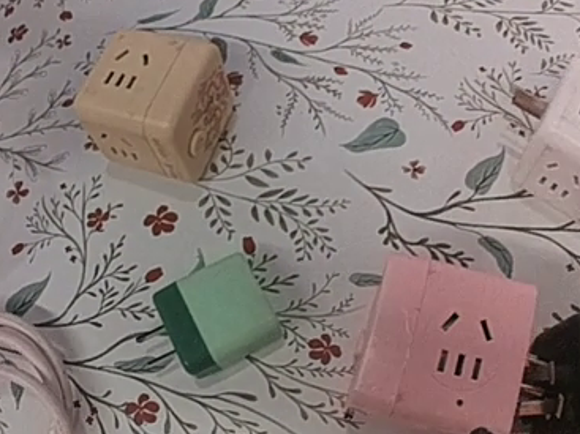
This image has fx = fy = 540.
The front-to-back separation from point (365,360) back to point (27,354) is 5.8 centimeters.
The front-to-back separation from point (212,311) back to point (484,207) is 3.9 centimeters.
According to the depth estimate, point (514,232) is 25.5 centimeters from the camera.
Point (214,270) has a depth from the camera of 23.1 centimeters.
